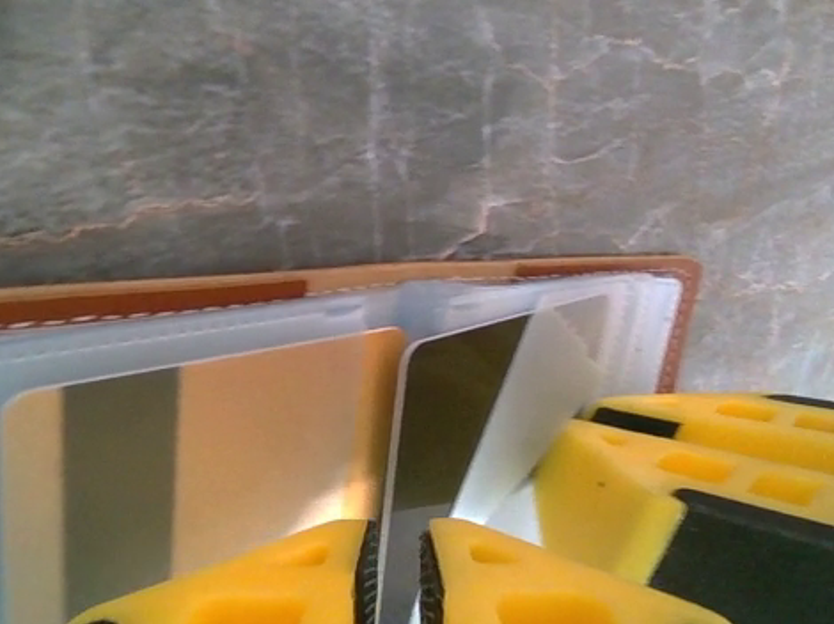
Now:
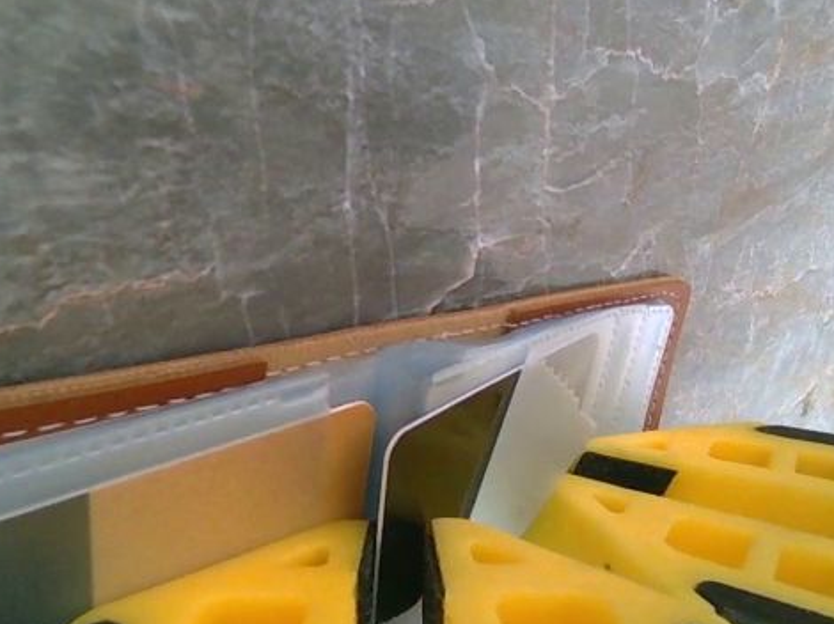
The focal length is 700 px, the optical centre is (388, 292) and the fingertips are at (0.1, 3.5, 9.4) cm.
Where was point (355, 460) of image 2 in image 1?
[386, 375]
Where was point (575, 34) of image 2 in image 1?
[576, 23]
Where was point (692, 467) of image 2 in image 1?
[698, 420]
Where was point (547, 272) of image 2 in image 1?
[555, 237]
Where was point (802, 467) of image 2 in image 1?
[802, 423]
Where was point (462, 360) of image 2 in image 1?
[476, 293]
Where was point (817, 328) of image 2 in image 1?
out of view
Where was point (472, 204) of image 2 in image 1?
[482, 166]
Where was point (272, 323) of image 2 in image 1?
[306, 250]
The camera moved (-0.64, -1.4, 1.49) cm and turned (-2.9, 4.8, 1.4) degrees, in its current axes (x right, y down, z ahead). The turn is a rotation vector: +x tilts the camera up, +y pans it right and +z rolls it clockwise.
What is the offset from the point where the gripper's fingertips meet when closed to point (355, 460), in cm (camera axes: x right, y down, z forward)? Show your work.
In image 1: (386, 375)
Lens distortion: small
With the camera's turn undone = (386, 375) rotated by (2.9, -4.8, -1.4) degrees = (329, 340)
Parallax in y = 340 - 460 = -120 px
Pixels from centre = 340 - 292 = 48 px
Depth = (focal length * move down - pixels from centre * move ahead) / parallax = (700 * (-1.4) - 48 * 1.49) / (-120) = (-980 - 71.52) / (-120) = -1051.52 / (-120) = 8.8 cm
Right of the camera = (x - centre x) * depth / focal length = (355 - 388) * 8.8 / 700 = -0.4 cm
Down from the camera = (y - centre y) * depth / focal length = (460 - 292) * 8.8 / 700 = 2.1 cm
From the fingertips = (right, down, depth) - fingertips = (-0.4, 2.1, 8.8) - (0.1, 3.5, 9.4) = (-0.5, -1.4, -0.6) cm
Between the fingers? maybe
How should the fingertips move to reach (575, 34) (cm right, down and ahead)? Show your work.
In image 1: (576, 23)
Lens distortion: small
With the camera's turn undone = (576, 23) rotated by (2.9, -4.8, -1.4) degrees = (511, -17)
Parallax in x = 511 - 575 = -64 px
Pixels from centre = 511 - 388 = 123 px
Depth = (focal length * move right - pixels from centre * move ahead) / parallax = (700 * (-0.64) - 123 * 1.49) / (-64) = (-448 - 183.27) / (-64) = -631.27 / (-64) = 9.9 cm
Right of the camera = (x - centre x) * depth / focal length = (575 - 388) * 9.9 / 700 = 2.6 cm
Down from the camera = (y - centre y) * depth / focal length = (34 - 292) * 9.9 / 700 = -3.6 cm
From the fingertips = (right, down, depth) - fingertips = (2.6, -3.6, 9.9) - (0.1, 3.5, 9.4) = (2.5, -7.1, 0.5) cm
Between the fingers? no
